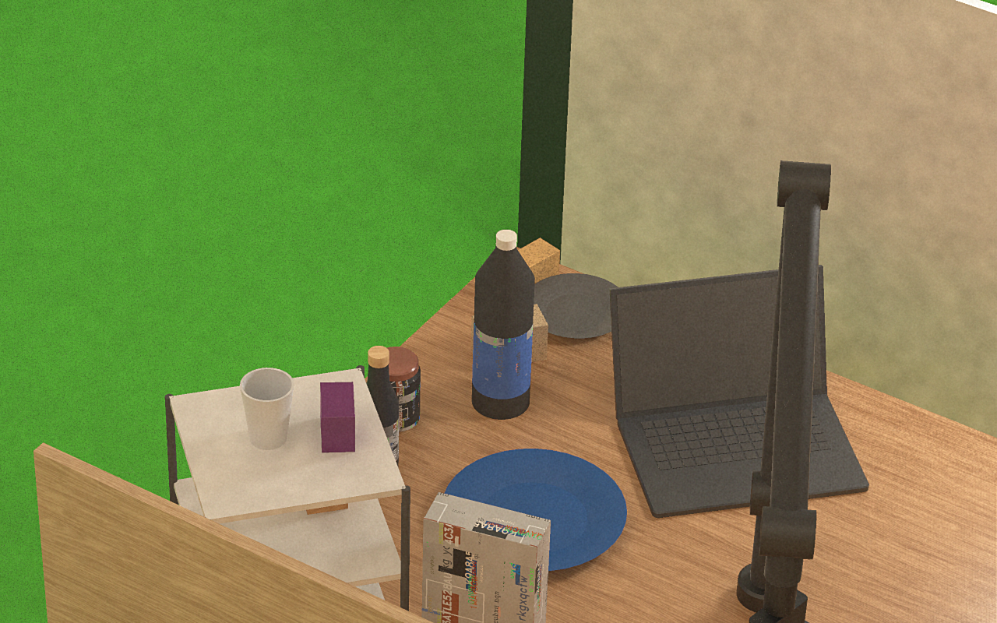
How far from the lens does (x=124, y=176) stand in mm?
6666

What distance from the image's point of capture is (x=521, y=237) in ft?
21.02

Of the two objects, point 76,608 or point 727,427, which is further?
point 727,427

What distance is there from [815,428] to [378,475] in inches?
33.43

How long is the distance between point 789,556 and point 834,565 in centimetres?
62.5

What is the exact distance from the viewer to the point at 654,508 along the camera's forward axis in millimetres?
4565

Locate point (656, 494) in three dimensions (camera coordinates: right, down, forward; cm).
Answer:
(23.0, 26.7, 458.9)

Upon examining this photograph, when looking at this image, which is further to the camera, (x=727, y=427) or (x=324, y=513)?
(x=727, y=427)

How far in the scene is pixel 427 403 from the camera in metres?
4.76

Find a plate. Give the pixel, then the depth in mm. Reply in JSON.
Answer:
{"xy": [575, 304], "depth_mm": 4956}

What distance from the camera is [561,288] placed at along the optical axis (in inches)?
196.03

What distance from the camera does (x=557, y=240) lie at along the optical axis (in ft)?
20.85

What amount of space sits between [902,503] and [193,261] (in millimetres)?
2229

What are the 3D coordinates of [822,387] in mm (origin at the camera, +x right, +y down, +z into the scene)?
(492, 115, 4781)

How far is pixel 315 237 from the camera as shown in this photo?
6512 millimetres

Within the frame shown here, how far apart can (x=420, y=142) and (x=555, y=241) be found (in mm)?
565

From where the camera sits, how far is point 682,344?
471.5cm

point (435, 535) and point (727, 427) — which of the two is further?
point (727, 427)

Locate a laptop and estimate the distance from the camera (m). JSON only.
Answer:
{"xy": [712, 392], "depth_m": 4.745}
